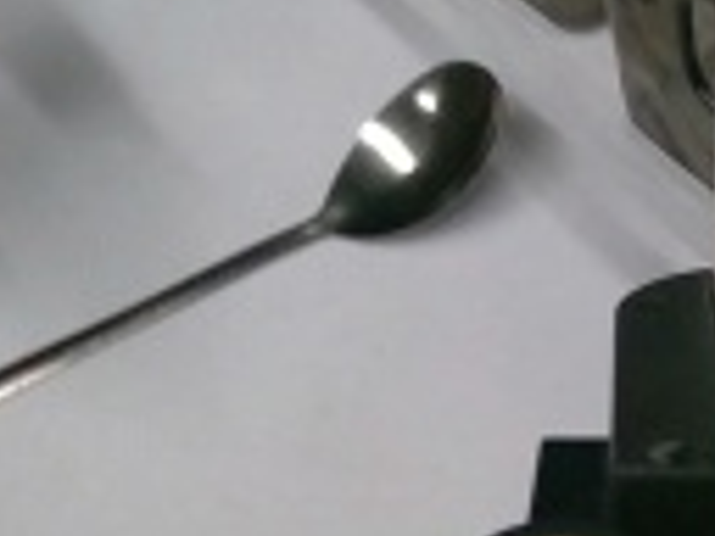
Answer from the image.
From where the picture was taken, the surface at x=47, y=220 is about 32 centimeters away.
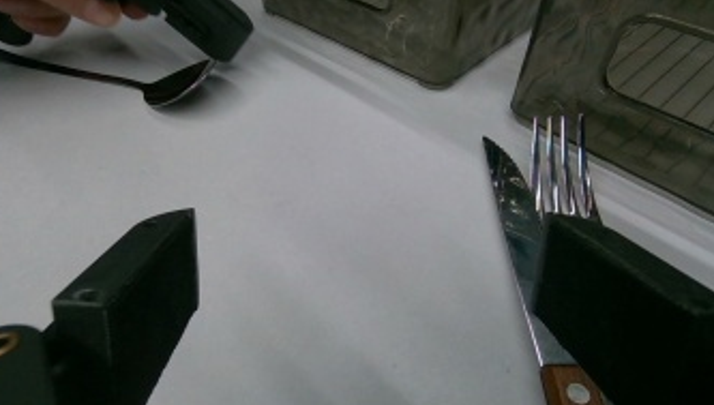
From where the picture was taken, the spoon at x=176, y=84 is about 24 centimeters away.
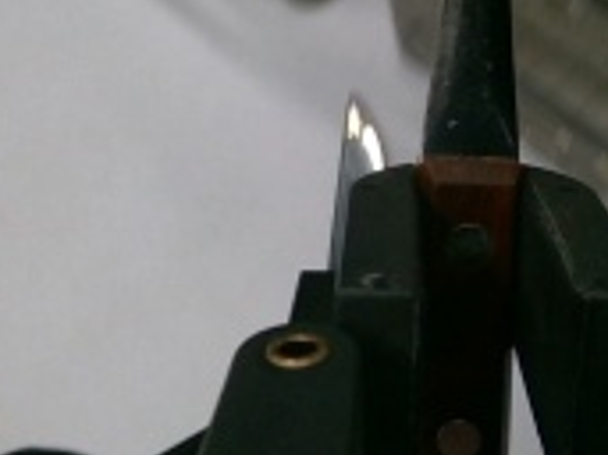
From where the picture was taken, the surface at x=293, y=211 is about 22 centimeters away.
